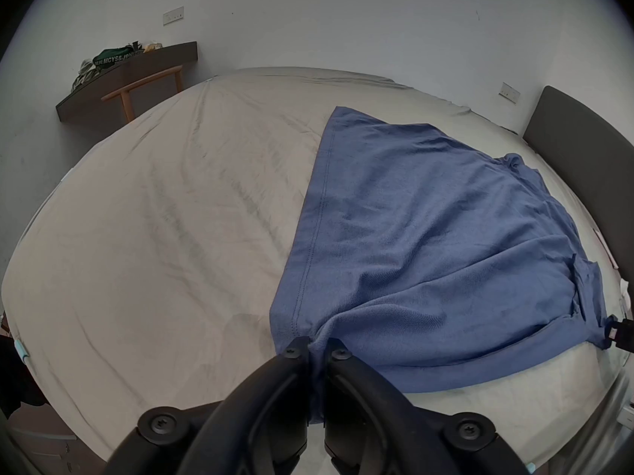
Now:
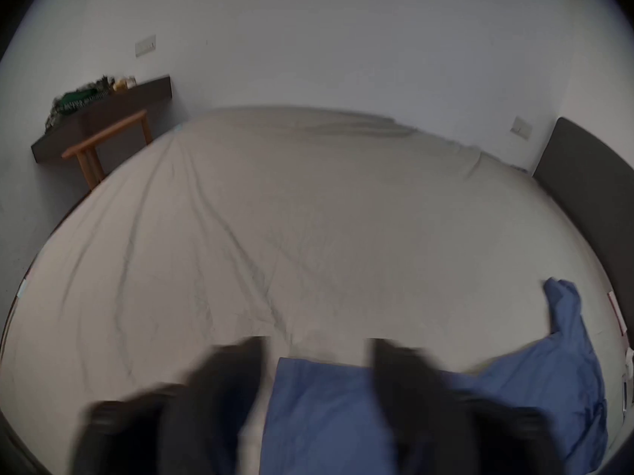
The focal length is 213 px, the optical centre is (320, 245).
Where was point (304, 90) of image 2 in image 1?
[317, 55]
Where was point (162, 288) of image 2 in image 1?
[238, 122]
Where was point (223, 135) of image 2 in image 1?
[256, 78]
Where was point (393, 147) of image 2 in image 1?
[390, 92]
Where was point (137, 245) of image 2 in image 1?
[210, 114]
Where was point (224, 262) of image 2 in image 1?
[281, 114]
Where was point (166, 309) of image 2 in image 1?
[242, 127]
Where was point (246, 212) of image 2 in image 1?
[290, 102]
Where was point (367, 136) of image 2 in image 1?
[370, 85]
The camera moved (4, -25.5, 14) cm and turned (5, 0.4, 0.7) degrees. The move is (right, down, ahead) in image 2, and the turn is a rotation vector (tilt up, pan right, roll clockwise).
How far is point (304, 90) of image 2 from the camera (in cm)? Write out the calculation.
Match in image 1: (317, 55)
Lens distortion: too large to triangulate
Depth by eye ≈ 82.7 cm
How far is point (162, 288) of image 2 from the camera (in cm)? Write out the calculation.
Match in image 1: (238, 122)
Lens distortion: too large to triangulate
Depth by eye ≈ 22.1 cm
